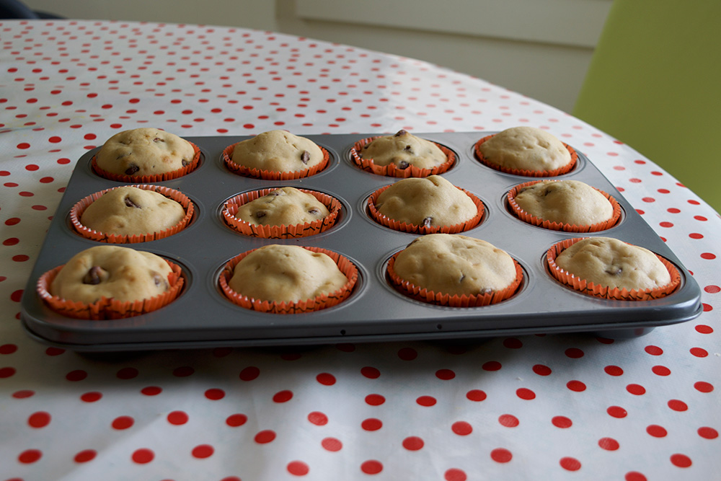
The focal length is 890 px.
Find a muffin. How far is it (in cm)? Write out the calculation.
Location: (111, 283)
Edges: (37, 288), (182, 278)
Span in pixels = sqrt((182 - 37)^2 + (288 - 278)^2) = 145 px
True span ≈ 7.4 cm
Distance = focal length * true span / span in pixels = 890 * 7.4 / 145 = 45.4 cm
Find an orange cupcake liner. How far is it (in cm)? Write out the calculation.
Location: (108, 303)
Edges: (46, 302), (179, 293)
Span in pixels = sqrt((179 - 46)^2 + (302 - 293)^2) = 133 px
True span ≈ 6.6 cm
Distance = focal length * true span / span in pixels = 890 * 6.6 / 133 = 44.2 cm
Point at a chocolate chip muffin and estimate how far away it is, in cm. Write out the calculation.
Location: (144, 153)
Edges: (96, 155), (195, 151)
Span in pixels = sqrt((195 - 96)^2 + (155 - 151)^2) = 99 px
True span ≈ 6.6 cm
Distance = focal length * true span / span in pixels = 890 * 6.6 / 99 = 59.3 cm
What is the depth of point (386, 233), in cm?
53.8
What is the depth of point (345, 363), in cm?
45.8
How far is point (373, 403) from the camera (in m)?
0.435
